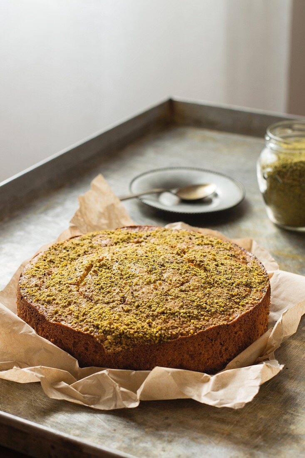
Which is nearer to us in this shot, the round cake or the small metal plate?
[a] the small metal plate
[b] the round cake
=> b
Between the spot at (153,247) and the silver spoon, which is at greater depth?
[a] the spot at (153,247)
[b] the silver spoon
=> b
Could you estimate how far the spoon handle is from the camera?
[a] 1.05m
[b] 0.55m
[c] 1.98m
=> a
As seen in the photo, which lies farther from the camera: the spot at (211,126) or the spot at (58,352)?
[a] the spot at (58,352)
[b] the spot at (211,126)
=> b
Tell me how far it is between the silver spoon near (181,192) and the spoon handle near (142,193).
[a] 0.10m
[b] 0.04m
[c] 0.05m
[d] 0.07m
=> c
